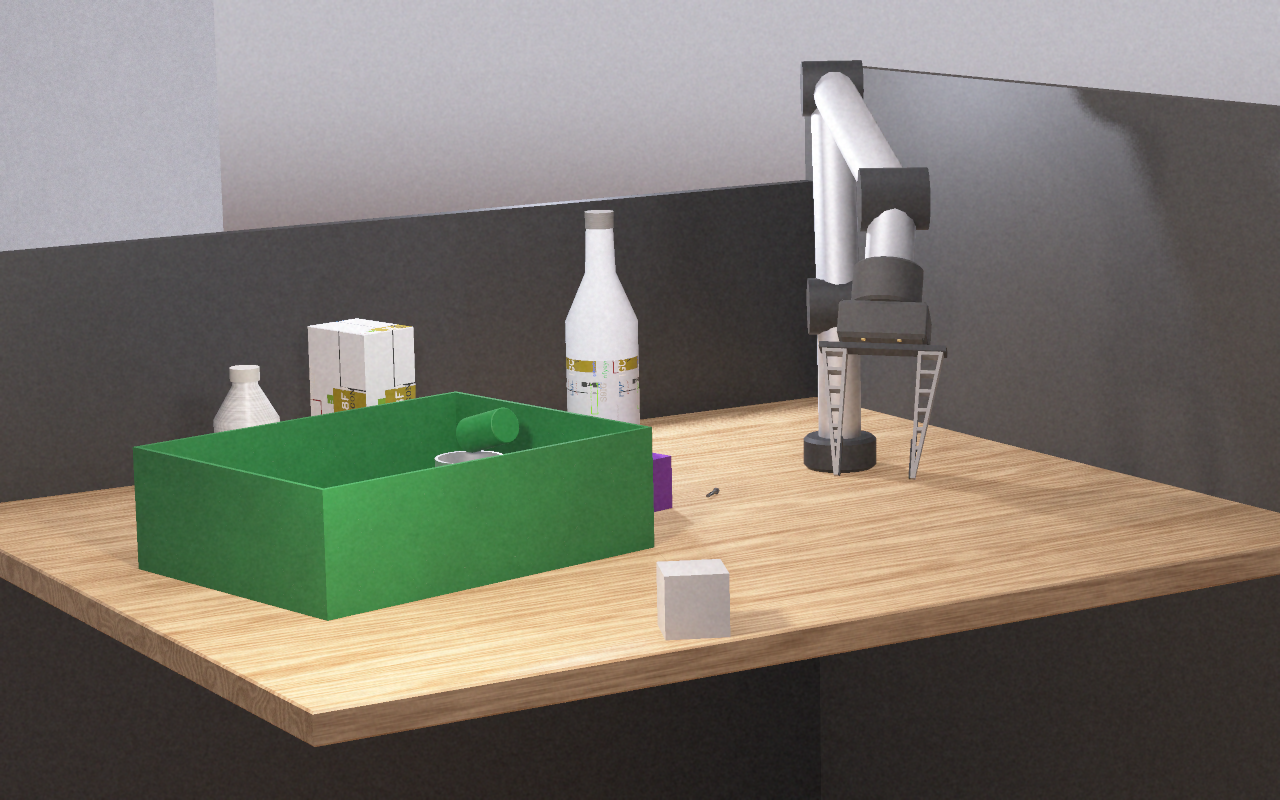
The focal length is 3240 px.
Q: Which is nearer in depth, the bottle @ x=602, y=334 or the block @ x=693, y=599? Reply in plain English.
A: Out of the bottle @ x=602, y=334 and the block @ x=693, y=599, closest to the camera is the block.
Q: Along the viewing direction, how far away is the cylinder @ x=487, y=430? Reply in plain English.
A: Measured from the camera, the cylinder @ x=487, y=430 is 319 centimetres away.
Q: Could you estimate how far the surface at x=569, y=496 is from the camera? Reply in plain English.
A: The distance between the camera and the surface at x=569, y=496 comes out to 308 centimetres.
